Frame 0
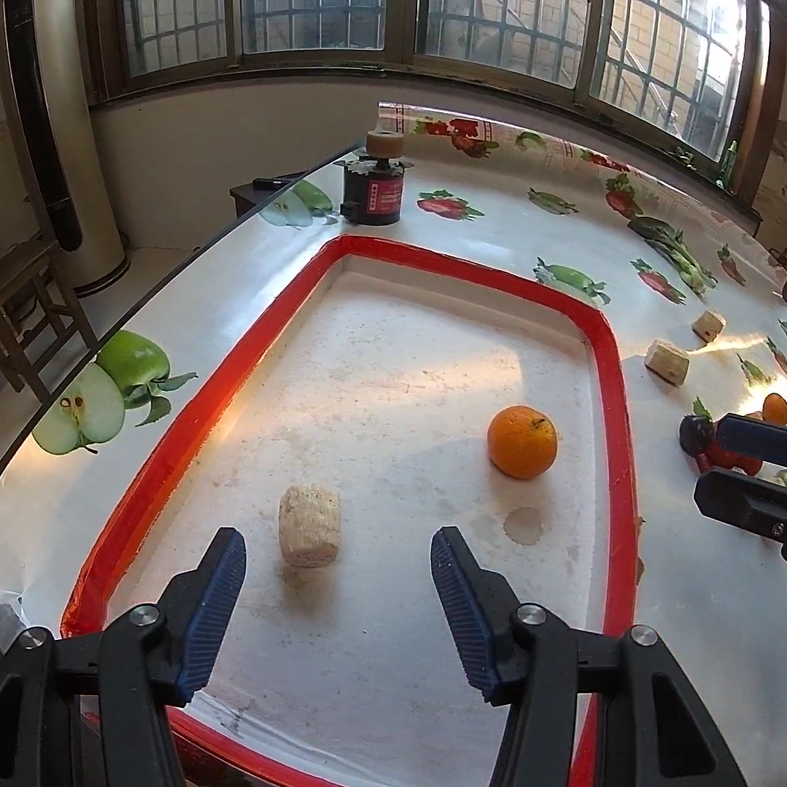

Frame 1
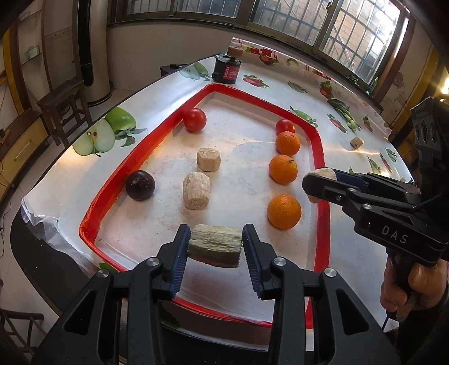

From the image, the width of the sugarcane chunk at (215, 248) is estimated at 3 cm.
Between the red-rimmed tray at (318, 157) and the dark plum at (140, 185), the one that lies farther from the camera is the red-rimmed tray.
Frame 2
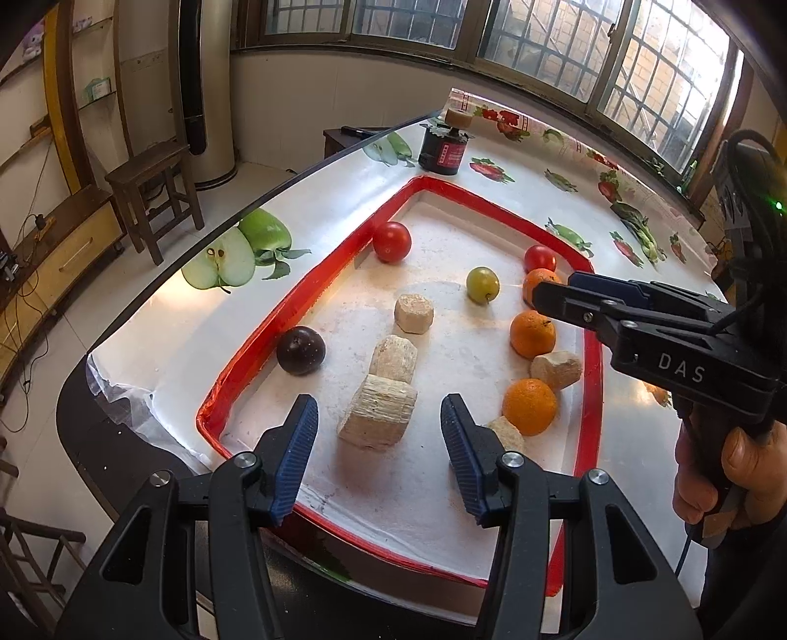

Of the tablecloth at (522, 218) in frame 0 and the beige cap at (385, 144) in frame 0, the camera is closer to the beige cap.
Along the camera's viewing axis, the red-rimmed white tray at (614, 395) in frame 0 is 20 cm out.
